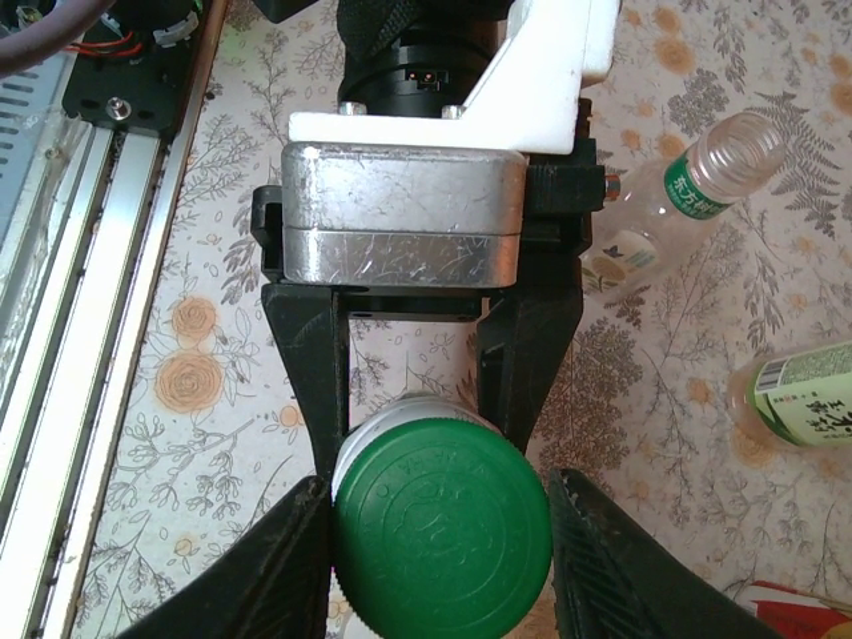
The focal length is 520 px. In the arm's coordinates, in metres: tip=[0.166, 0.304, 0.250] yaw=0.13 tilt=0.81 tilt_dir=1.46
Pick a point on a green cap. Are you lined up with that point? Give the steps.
Green cap: pixel (442, 518)
Where the gripper would land, going straight down: (438, 497)
Error right in the picture ~ -0.001 m
Error up in the picture ~ -0.003 m
Picture right, in the arm's axes = (cos(yaw), sin(yaw)) = (cos(0.13), sin(0.13)) = (0.992, 0.130)
Picture up, in the arm's axes = (-sin(yaw), cos(yaw)) = (-0.130, 0.992)
Move = error right * picture right + error up * picture up = -0.001 * (0.992, 0.130) + (-0.003) * (-0.130, 0.992) = (-0.001, -0.003) m
Goal = tip + move = (0.166, 0.304) + (-0.001, -0.003) = (0.165, 0.301) m
Length of the move = sqrt((-0.001)**2 + (-0.003)**2) = 0.003 m
Lined up (within 0.02 m)? 0.003 < 0.02, so yes
